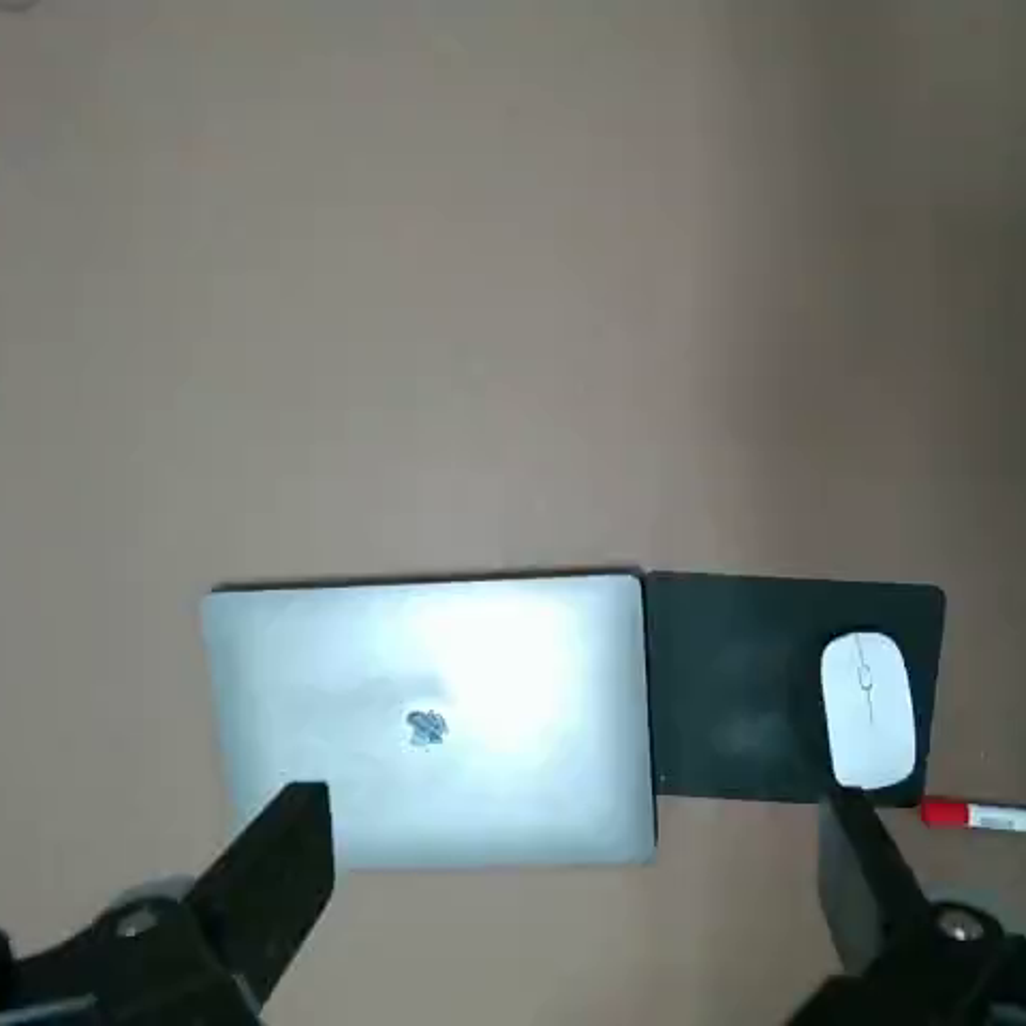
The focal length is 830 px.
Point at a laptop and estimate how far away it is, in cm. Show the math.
Location: (467, 714)
Opposite edges: (221, 734), (646, 717)
Size in pixels = sqrt((646 - 221)^2 + (734 - 717)^2) = 425 px
Real size: about 30.2 cm
Distance = focal length * real size / size in pixels = 830 * 30.2 / 425 = 59.0 cm
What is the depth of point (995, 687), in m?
0.57
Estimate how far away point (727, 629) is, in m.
0.57
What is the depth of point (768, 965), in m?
0.61
